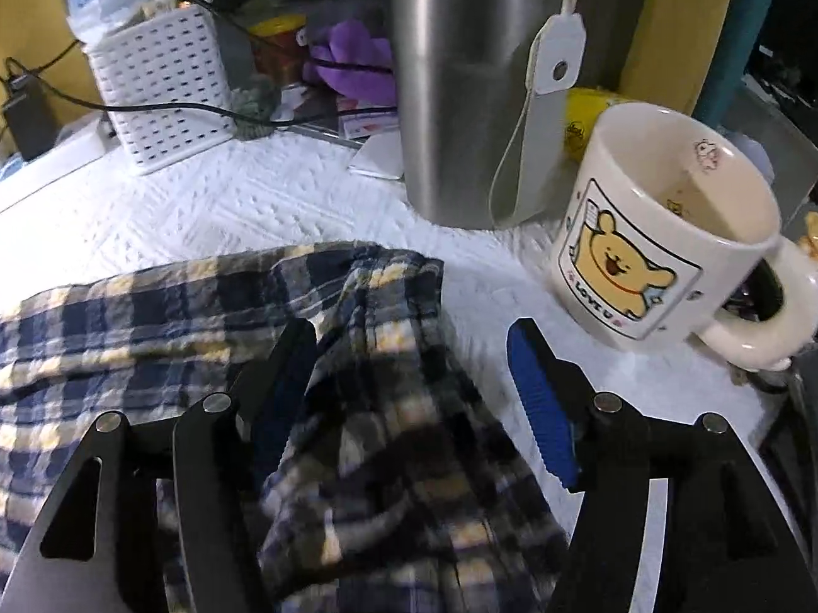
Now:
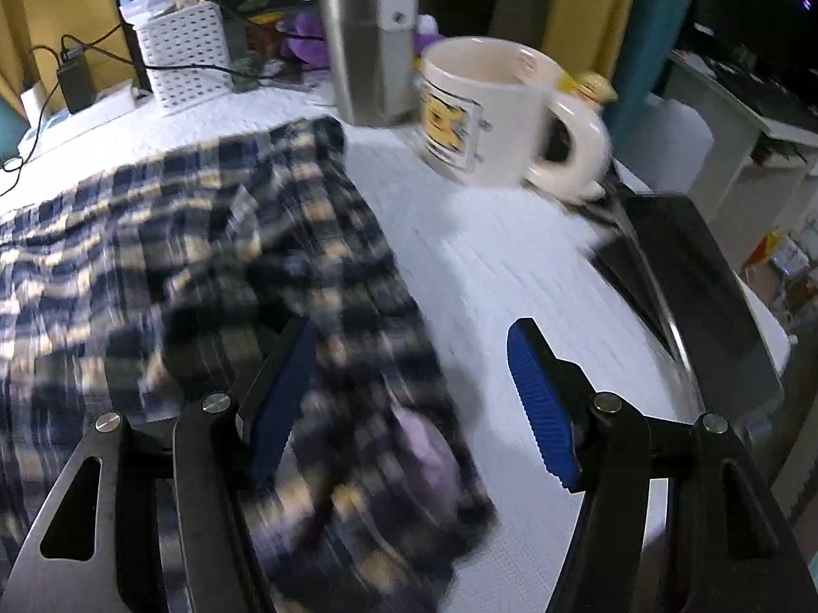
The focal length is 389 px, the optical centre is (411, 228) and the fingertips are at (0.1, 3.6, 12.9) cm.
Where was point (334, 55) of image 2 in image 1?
[411, 109]
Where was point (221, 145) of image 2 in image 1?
[221, 275]
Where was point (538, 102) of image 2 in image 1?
[759, 257]
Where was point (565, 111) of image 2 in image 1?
[788, 271]
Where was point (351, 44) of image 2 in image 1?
[444, 94]
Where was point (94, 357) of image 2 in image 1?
out of view
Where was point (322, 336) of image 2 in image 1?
out of view
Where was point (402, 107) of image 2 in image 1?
[534, 211]
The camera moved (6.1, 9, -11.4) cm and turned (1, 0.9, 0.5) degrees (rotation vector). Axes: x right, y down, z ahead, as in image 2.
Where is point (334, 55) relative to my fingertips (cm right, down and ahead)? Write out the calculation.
In image 1: (411, 109)
Lens distortion: too large to triangulate
Depth: about 29.0 cm
Right of the camera: about -6.3 cm
Down from the camera: about -14.1 cm
From the fingertips = (right, down, depth) - fingertips = (-6.3, -14.1, 29.0) - (0.1, 3.6, 12.9) = (-6.4, -17.7, 16.1) cm
Between the fingers? no
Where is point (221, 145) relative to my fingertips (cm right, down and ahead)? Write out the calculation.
In image 1: (221, 275)
Lens distortion: too large to triangulate
Depth: about 27.3 cm
Right of the camera: about -14.9 cm
Down from the camera: about -6.5 cm
From the fingertips = (right, down, depth) - fingertips = (-14.9, -6.5, 27.3) - (0.1, 3.6, 12.9) = (-15.0, -10.1, 14.4) cm
Between the fingers? no
